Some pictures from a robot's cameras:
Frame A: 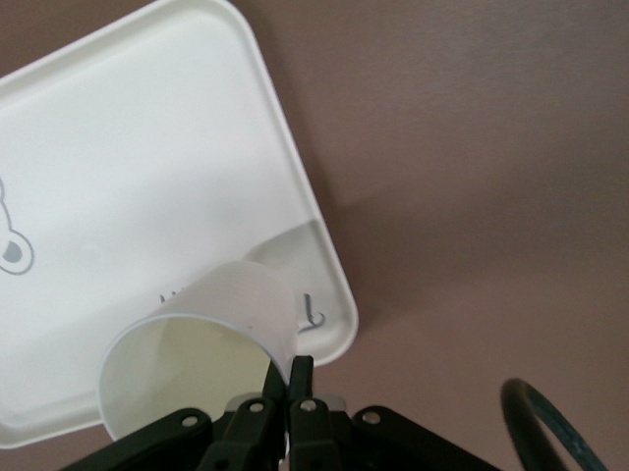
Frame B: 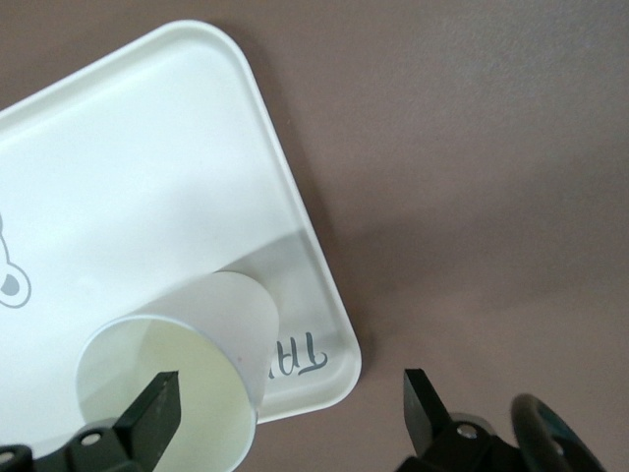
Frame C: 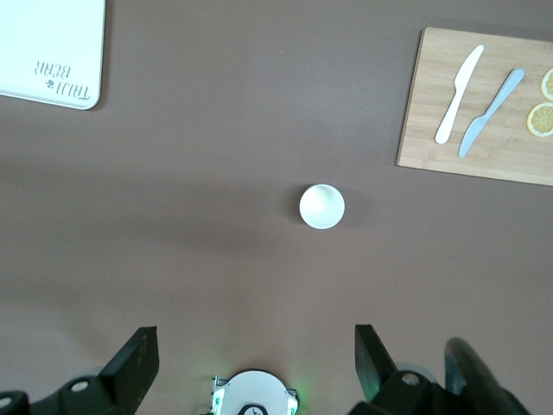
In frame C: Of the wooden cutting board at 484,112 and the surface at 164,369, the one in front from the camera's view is the wooden cutting board at 484,112.
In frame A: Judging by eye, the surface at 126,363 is 15.3 cm from the camera.
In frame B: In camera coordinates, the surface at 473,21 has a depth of 17.8 cm.
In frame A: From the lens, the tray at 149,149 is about 22.1 cm away.
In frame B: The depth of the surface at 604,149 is 18.3 cm.
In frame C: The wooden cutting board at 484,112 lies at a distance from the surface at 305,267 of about 43.6 cm.
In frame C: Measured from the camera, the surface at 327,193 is 56.9 cm away.
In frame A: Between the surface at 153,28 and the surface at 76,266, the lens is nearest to the surface at 153,28.
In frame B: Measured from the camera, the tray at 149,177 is 21.5 cm away.
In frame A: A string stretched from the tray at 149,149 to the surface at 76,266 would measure 9.7 cm.
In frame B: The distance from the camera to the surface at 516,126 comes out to 18.6 cm.
